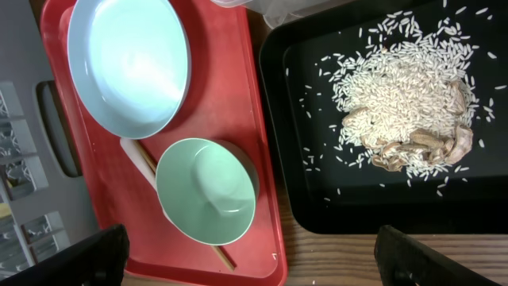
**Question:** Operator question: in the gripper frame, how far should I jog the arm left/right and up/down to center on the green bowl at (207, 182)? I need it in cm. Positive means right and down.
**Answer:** [-6, +10]

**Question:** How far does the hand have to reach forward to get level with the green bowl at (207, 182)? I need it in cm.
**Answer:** 19

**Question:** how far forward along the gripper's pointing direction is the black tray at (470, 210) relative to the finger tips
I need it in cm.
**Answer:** 10

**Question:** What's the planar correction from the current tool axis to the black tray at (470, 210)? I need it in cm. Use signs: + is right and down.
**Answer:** [+18, +7]

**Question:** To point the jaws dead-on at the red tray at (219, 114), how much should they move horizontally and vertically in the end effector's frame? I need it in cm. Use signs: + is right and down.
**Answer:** [-4, +2]

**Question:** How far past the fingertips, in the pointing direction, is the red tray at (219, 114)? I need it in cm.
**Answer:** 21

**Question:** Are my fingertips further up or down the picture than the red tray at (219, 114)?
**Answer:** down

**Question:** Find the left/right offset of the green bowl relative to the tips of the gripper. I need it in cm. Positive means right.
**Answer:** -6

